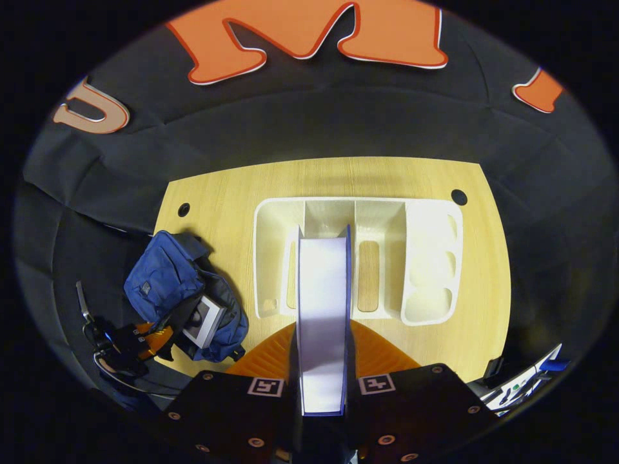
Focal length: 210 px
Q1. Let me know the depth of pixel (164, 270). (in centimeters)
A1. 44.2

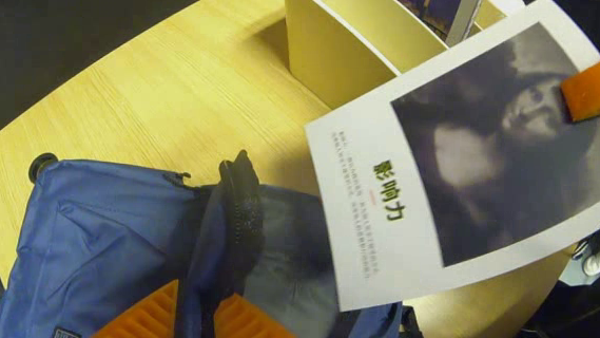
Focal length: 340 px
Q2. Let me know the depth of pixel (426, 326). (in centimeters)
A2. 37.6

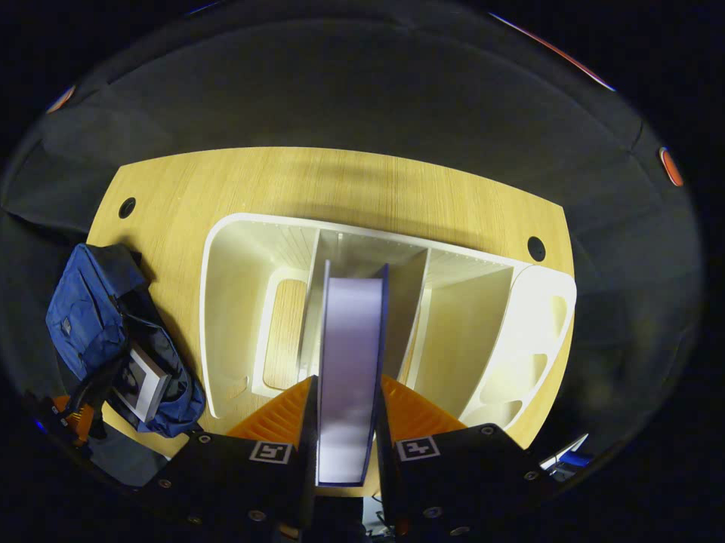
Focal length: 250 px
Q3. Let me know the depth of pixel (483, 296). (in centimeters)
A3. 21.7

